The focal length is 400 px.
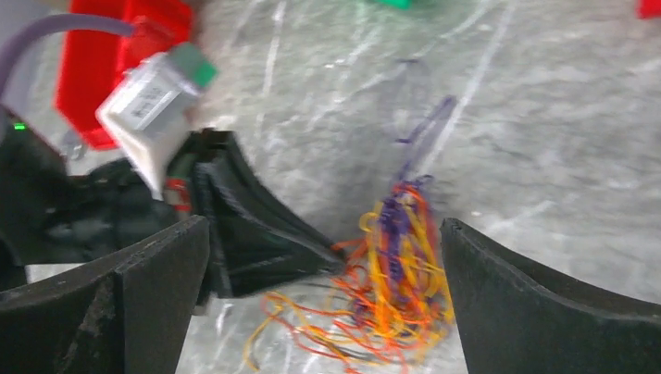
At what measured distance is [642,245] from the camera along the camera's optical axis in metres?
0.226

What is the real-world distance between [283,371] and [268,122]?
220mm

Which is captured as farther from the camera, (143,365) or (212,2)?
(212,2)

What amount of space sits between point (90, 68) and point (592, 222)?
20.28 inches

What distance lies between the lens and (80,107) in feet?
1.487

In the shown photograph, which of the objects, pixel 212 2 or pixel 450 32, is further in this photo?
pixel 212 2

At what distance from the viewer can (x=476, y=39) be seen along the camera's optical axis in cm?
29.1

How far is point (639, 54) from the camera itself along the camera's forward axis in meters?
0.238

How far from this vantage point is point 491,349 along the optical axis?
0.326 ft

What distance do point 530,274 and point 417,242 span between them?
164 millimetres

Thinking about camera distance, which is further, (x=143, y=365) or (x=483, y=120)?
(x=483, y=120)

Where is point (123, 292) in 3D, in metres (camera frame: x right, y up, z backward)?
(-0.047, -0.024, -0.092)

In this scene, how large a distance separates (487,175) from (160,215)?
0.688 feet

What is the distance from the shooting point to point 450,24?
303 millimetres

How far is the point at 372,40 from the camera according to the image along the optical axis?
33.6cm

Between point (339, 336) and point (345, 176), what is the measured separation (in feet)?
0.414

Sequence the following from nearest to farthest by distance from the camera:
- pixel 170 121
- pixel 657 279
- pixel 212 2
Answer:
pixel 170 121, pixel 657 279, pixel 212 2

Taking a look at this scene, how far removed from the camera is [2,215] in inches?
7.88

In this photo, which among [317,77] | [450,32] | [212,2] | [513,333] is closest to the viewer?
[513,333]

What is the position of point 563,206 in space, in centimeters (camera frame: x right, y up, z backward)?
(14.6, -1.2, -24.9)

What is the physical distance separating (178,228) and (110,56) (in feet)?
1.471

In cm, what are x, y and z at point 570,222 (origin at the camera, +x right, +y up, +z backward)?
(14.9, -2.2, -24.6)

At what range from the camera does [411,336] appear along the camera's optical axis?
0.858 feet
